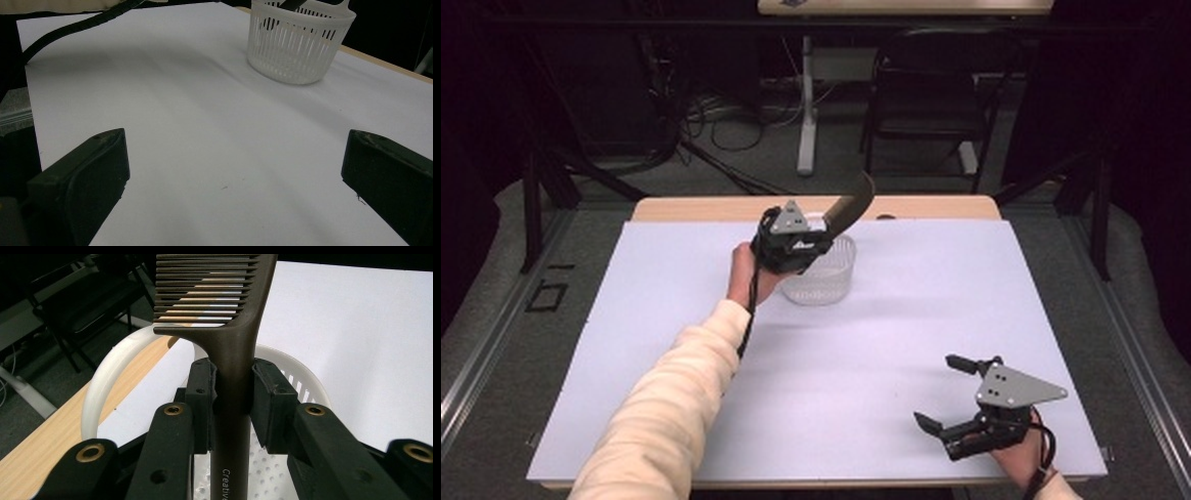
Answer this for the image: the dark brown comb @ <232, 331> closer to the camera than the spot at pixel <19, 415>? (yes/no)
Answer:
yes
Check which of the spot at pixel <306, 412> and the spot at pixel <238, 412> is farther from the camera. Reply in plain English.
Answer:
Between the spot at pixel <306, 412> and the spot at pixel <238, 412>, the object deeper in the scene is the spot at pixel <238, 412>.
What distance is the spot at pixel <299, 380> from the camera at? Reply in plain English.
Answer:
Relative to the camera, the spot at pixel <299, 380> sits at a depth of 14.5 cm.
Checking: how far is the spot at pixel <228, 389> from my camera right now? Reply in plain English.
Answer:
From the lens, the spot at pixel <228, 389> is about 9.8 cm away.
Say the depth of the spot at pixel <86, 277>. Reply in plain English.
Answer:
In this image, the depth of the spot at pixel <86, 277> is roughly 115.8 cm.
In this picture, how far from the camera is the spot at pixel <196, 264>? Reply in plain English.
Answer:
The z-distance from the camera to the spot at pixel <196, 264> is 9.6 cm.
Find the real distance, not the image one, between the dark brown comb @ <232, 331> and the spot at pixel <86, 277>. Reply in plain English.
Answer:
In the real scene, the dark brown comb @ <232, 331> and the spot at pixel <86, 277> are separated by 136.8 cm, point to point.
